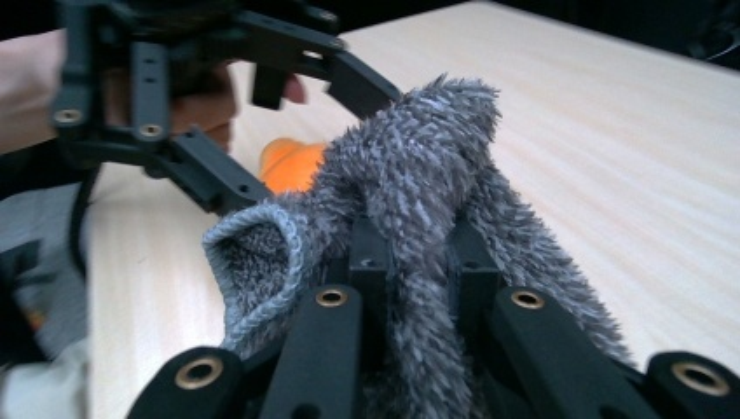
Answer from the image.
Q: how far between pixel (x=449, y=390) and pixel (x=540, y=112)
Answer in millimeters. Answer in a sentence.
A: The straight-line distance between pixel (x=449, y=390) and pixel (x=540, y=112) is 350mm.
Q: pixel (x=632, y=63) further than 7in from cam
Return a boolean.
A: True
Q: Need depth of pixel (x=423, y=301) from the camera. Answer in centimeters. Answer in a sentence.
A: In camera coordinates, pixel (x=423, y=301) has a depth of 7.0cm.
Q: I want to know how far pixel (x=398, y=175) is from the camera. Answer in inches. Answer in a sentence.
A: The camera sees pixel (x=398, y=175) at a depth of 3.2in.
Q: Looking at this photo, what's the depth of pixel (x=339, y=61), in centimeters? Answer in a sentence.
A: Pixel (x=339, y=61) has a depth from the camera of 18.1cm.
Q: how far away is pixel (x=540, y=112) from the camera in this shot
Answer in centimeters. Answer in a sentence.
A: From the lens, pixel (x=540, y=112) is about 35.9cm away.
